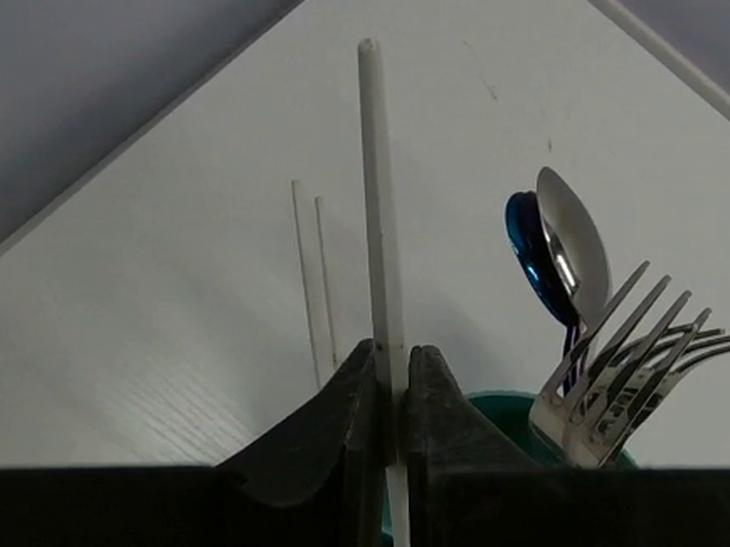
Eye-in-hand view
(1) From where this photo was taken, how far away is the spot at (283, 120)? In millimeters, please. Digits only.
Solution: 390
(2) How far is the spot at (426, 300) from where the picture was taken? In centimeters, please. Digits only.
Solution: 37.0
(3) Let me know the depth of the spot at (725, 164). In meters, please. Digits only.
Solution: 0.467
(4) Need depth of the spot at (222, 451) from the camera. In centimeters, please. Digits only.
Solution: 31.8
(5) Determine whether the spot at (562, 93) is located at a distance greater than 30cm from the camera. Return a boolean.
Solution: True
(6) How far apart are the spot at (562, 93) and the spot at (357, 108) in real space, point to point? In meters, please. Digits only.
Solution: 0.152
